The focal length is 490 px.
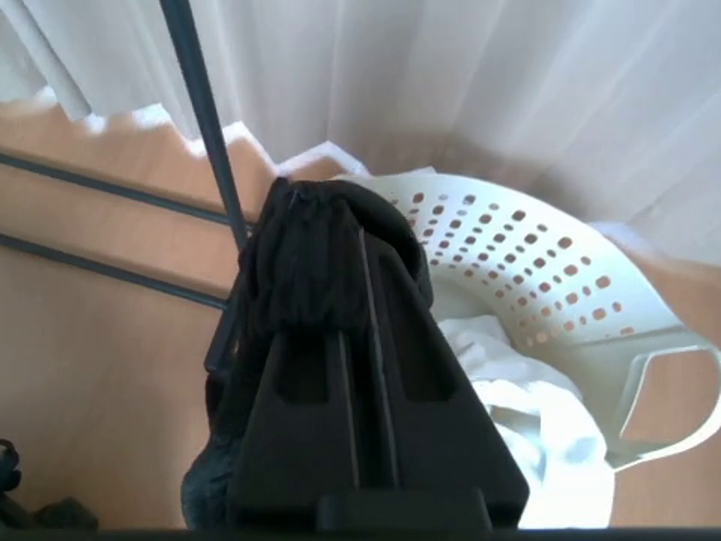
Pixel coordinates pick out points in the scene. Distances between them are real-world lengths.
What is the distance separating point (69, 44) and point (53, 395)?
611 millimetres

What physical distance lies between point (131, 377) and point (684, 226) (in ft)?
3.316

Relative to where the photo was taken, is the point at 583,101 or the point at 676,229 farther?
the point at 676,229

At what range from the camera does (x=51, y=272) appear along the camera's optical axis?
0.874 metres

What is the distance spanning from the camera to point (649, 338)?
608 millimetres

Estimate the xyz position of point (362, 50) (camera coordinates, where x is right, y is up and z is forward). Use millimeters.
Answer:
(2, 322, 717)

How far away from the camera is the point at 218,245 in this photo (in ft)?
3.052

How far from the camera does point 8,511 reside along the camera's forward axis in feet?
1.779

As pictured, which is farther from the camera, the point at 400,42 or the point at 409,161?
the point at 409,161

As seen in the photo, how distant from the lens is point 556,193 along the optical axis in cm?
92.6

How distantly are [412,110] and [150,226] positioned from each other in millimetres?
540

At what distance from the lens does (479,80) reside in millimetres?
734

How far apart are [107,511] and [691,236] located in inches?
43.83

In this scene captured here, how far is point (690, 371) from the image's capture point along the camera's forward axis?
37.61 inches

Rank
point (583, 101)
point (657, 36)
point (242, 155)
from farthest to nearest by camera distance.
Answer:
1. point (242, 155)
2. point (583, 101)
3. point (657, 36)

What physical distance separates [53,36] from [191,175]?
0.336 metres

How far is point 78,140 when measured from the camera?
3.237 feet

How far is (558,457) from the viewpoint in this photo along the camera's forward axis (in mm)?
499

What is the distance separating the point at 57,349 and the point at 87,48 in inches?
21.17

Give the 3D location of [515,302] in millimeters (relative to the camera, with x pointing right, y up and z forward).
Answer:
(253, -53, 833)

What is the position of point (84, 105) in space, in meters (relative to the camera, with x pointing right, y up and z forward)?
(-0.560, 0.336, 0.939)

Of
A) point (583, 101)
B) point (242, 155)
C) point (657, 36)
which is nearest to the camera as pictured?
point (657, 36)

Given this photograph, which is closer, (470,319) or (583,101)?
(583,101)
